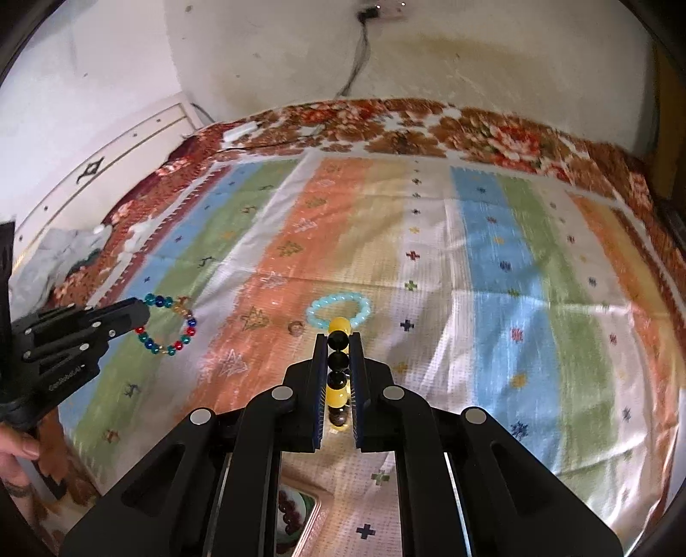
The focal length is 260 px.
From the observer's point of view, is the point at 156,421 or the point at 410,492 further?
the point at 156,421

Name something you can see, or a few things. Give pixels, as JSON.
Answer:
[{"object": "turquoise bracelet", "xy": [339, 307]}]

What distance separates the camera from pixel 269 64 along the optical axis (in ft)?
2.505

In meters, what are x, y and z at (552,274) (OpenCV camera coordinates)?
(0.330, -0.011, 0.317)

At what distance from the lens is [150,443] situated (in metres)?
0.207

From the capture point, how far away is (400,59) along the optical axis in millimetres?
655

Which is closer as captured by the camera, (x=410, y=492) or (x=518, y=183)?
(x=410, y=492)

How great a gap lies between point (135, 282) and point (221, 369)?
31.5 cm

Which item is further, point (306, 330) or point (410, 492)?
point (306, 330)

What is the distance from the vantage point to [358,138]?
709 millimetres

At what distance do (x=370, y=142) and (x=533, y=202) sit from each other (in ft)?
1.556

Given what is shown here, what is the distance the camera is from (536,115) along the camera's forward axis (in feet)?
2.016

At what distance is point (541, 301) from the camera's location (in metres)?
0.288

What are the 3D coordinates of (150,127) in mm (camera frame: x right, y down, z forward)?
(-842, -672, 777)

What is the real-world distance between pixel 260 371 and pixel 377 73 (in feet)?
3.206

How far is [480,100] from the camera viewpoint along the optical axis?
67.4 centimetres

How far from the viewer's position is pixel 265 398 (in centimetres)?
7.3

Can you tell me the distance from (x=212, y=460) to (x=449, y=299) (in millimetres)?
313
